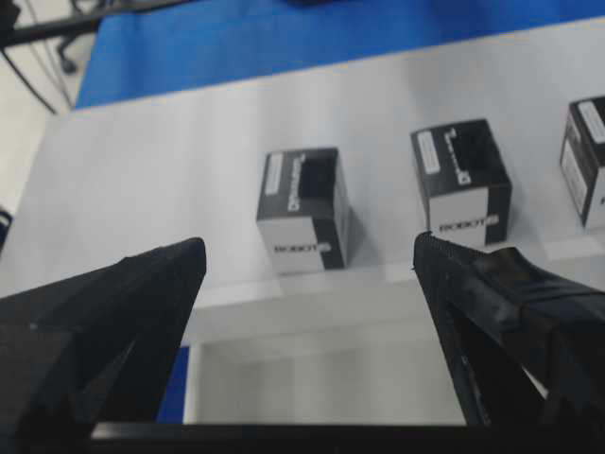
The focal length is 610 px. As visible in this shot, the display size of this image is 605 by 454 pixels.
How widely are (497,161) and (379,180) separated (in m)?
0.10

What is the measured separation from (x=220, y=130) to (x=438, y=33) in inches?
11.60

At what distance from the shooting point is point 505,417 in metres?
0.12

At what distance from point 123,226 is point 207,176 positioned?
74 millimetres

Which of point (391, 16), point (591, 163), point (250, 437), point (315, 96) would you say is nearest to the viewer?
point (250, 437)

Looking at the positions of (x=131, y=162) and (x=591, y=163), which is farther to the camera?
(x=131, y=162)

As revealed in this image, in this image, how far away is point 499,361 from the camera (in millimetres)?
129

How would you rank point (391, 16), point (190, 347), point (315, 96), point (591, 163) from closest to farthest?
point (591, 163) < point (190, 347) < point (315, 96) < point (391, 16)

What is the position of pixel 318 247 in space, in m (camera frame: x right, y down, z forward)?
(0.012, 0.007, 0.380)

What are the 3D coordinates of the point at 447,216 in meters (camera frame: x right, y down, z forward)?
(0.089, -0.012, 0.369)

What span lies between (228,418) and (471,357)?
327 mm

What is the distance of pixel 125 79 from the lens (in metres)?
0.72

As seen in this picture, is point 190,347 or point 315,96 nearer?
point 190,347

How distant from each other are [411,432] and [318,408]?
36.5cm

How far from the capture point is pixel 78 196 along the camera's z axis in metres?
0.49

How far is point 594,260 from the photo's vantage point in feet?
1.22

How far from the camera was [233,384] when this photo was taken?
1.468 ft

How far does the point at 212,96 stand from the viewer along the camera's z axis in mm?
542

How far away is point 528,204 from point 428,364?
0.420 feet

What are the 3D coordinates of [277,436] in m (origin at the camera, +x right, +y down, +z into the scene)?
(-0.002, 0.023, 0.070)

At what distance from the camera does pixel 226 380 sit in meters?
0.44

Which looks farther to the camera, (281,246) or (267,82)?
(267,82)

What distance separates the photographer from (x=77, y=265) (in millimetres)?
444
